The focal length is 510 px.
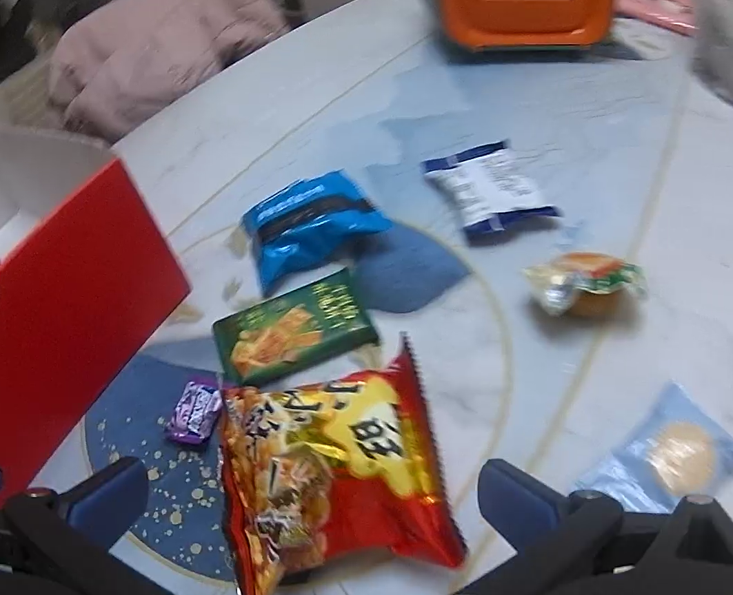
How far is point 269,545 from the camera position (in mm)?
159

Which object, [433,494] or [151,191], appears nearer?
[433,494]

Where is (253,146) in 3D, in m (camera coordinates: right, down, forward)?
(-0.094, -0.131, 0.420)

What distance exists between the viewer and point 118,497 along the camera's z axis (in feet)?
0.330

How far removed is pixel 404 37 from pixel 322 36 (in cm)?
10.4

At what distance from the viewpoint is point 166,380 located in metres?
0.274

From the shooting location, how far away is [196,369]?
27.7 cm

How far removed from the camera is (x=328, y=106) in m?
0.447

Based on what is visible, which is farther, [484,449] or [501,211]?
[501,211]

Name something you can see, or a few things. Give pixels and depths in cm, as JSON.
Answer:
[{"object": "red-and-gold crinkly snack bag", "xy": [334, 481], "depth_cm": 16.9}]

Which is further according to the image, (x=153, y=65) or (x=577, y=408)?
(x=153, y=65)

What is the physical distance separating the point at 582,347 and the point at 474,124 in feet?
0.732

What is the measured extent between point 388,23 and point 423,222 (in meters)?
0.381

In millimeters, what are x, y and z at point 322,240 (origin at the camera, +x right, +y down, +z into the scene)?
(-26, -34, 303)

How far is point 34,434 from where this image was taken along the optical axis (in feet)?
0.769

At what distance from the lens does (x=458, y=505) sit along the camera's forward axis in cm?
21.2

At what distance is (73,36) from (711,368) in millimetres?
1202

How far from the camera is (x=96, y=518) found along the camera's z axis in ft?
0.295
